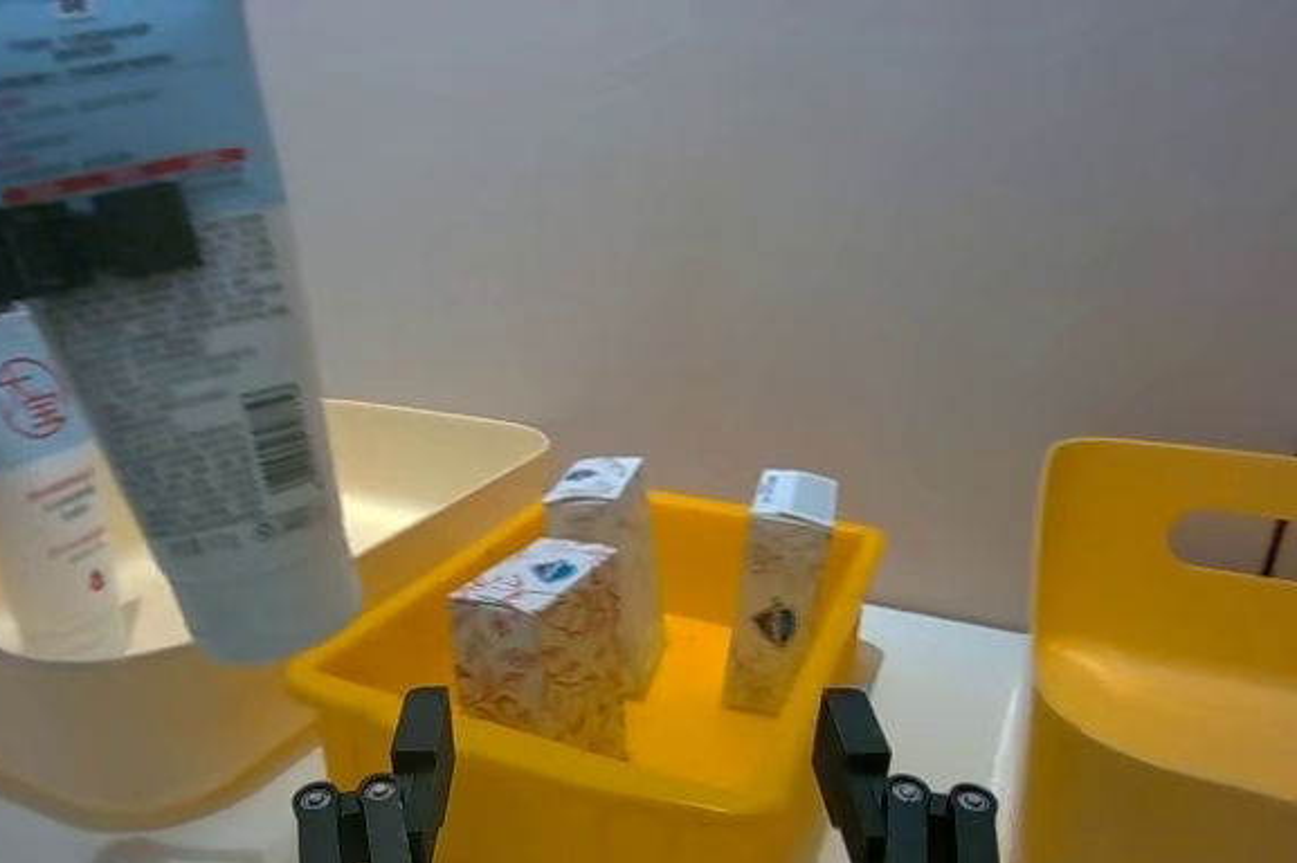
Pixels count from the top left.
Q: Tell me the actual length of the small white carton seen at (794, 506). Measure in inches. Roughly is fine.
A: 4
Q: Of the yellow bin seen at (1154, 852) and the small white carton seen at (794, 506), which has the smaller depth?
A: yellow bin
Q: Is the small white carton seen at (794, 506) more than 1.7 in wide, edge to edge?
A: no
